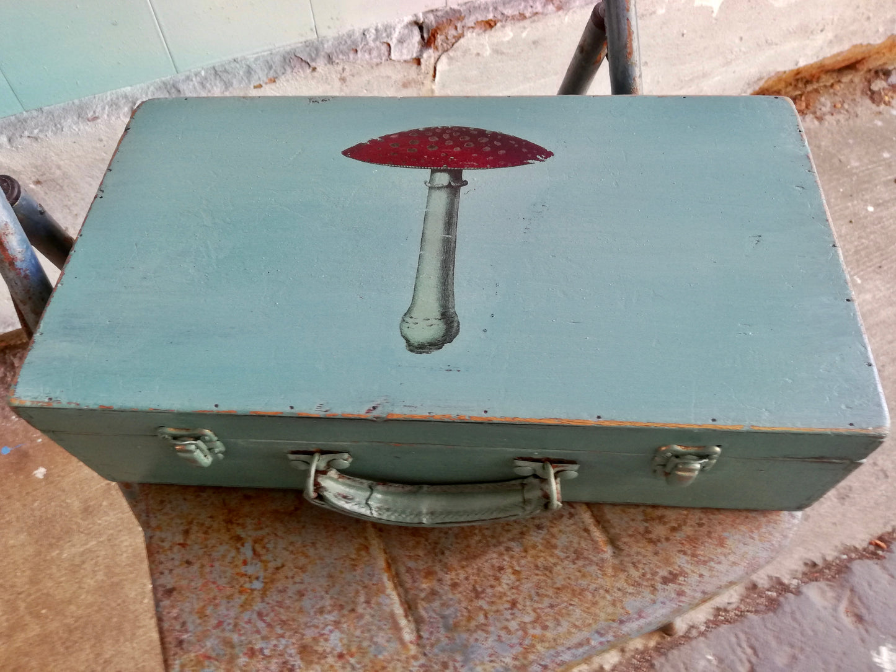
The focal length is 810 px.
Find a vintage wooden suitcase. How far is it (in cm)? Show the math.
Location: (469, 323)
Endpoints: (49, 304), (859, 323)
Size in pixels = √((859 − 49)² + (323 − 304)²) = 810 px
Real size ≈ 40.2 cm
Distance from the camera = focal length × real size / size in pixels = 810 × 40.2 / 810 = 40.2 cm
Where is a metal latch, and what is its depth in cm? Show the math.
Location: (684, 462)
Endpoints: (653, 470), (720, 452)
Size in pixels = √((720 − 653)² + (470 − 452)²) = 69 px
Real size ≈ 3.2 cm
Distance from the camera = focal length × real size / size in pixels = 810 × 3.2 / 69 = 37.6 cm
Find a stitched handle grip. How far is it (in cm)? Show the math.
Location: (431, 498)
Endpoints: (306, 495), (560, 503)
Size in pixels = √((560 − 306)² + (503 − 495)²) = 254 px
Real size ≈ 12.6 cm
Distance from the camera = focal length × real size / size in pixels = 810 × 12.6 / 254 = 40.2 cm
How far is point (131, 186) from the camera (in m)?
0.449
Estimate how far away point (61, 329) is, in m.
0.392
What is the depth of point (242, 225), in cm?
43.0
